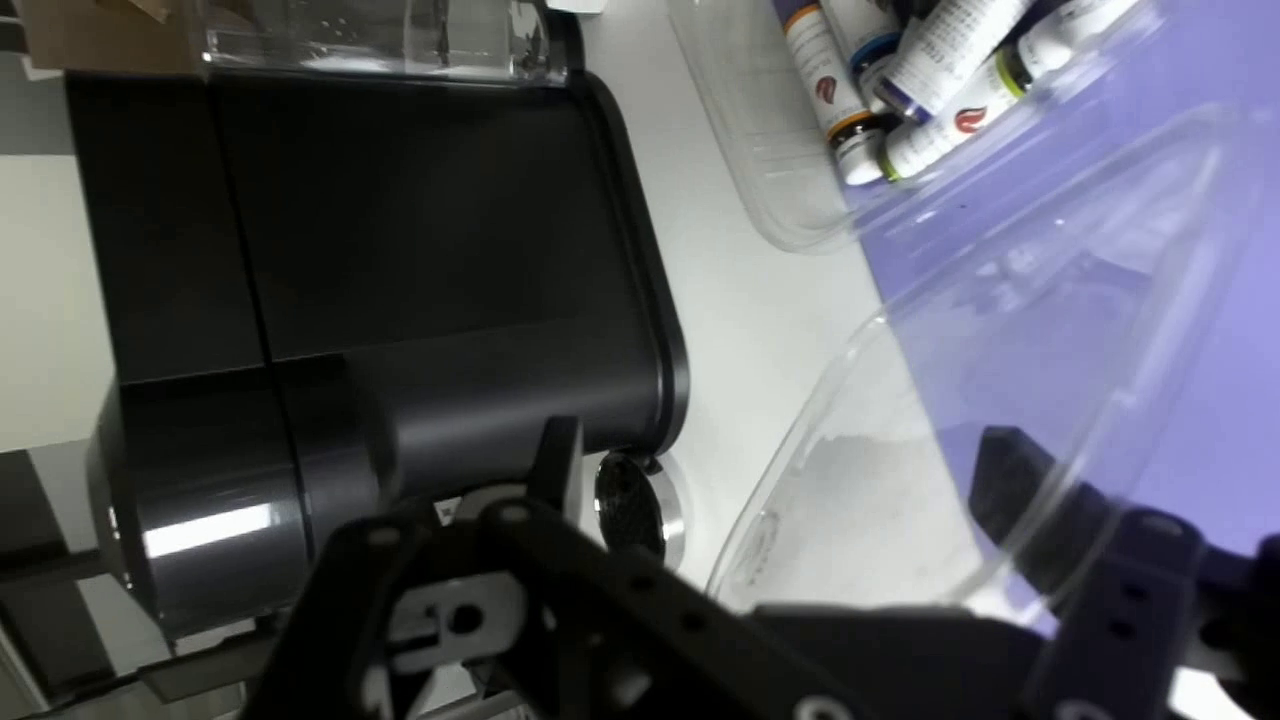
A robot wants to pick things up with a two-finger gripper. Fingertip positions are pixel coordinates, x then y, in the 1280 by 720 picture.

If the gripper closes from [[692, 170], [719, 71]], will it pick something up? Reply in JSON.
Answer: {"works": false, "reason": "slips"}

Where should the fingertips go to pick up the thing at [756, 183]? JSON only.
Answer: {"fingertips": [[727, 186], [784, 111]]}

